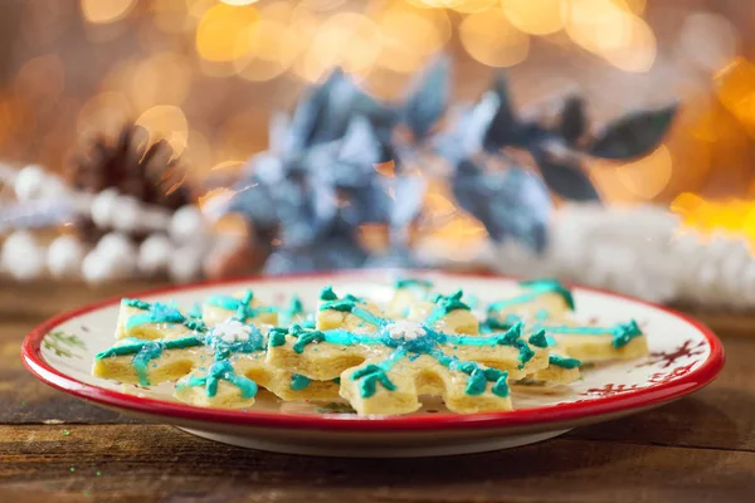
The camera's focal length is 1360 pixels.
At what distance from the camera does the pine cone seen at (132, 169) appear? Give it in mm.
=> roughly 672 millimetres
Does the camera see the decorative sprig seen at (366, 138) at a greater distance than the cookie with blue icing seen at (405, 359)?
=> yes
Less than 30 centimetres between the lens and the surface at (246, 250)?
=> no
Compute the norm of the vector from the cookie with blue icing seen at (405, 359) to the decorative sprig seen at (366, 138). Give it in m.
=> roughly 0.242 metres
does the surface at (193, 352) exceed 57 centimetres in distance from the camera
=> no
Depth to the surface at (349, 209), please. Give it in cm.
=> roughly 62.4 centimetres
